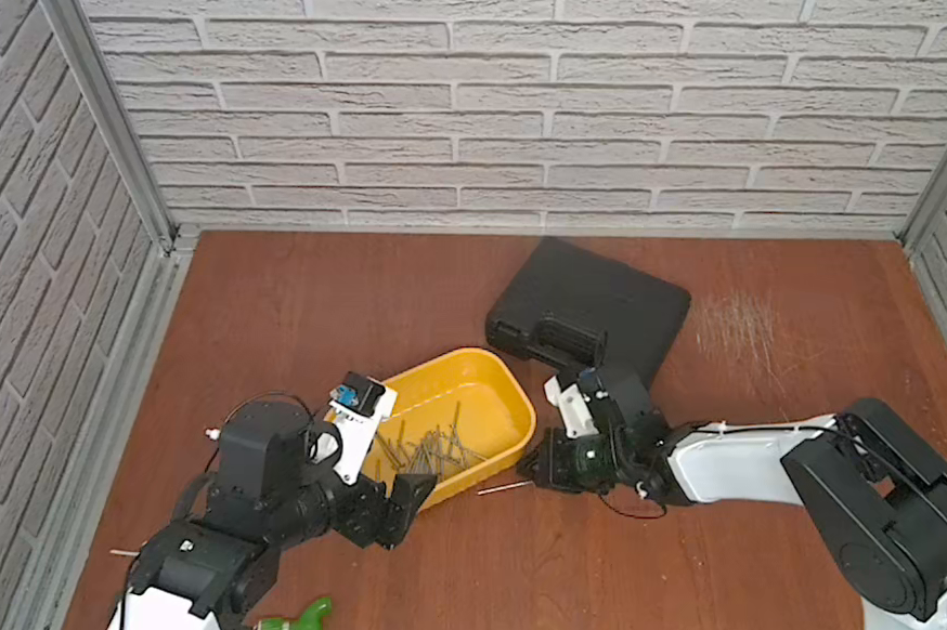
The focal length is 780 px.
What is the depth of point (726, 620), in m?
0.87
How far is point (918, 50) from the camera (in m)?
1.03
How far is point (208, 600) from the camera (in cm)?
52.9
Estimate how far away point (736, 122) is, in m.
1.12
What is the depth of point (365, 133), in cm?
112.6
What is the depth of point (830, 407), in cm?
104.2
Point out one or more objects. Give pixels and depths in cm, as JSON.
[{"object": "black plastic tool case", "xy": [571, 307], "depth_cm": 108.6}]
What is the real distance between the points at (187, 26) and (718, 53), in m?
0.69
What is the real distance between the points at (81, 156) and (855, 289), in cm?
110.7
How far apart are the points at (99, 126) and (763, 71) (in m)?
0.90
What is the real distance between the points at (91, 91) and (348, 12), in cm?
36.1
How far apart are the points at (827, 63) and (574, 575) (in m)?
0.74
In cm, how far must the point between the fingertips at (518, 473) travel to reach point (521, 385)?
10.8
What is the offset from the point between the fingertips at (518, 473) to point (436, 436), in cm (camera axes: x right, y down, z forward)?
-10.4, -4.1, 2.5
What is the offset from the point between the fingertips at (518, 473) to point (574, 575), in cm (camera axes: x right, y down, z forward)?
6.3, 10.3, -6.9
